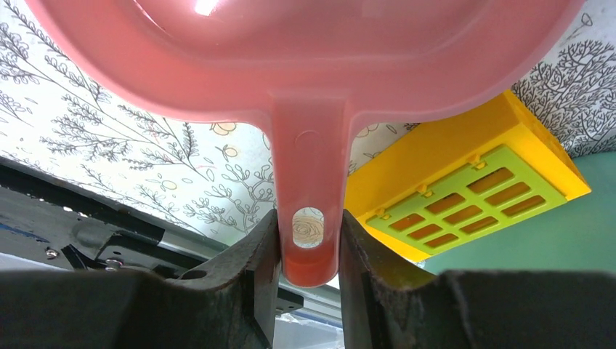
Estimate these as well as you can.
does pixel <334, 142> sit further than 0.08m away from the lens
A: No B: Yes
B
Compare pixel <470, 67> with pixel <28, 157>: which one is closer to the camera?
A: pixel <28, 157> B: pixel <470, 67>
B
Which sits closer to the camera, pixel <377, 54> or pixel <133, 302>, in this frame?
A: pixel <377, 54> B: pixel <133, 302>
B
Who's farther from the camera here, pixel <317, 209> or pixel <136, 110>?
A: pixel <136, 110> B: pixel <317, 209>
A
